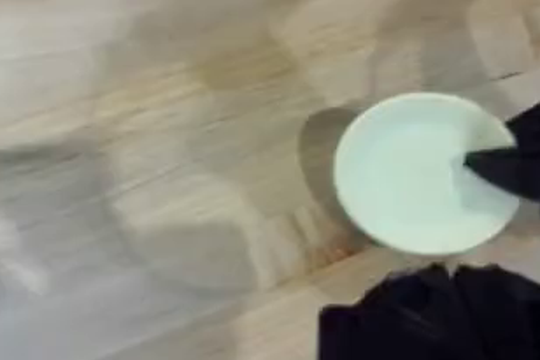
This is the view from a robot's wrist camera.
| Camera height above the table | 41.2cm |
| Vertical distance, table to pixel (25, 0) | 0.0cm |
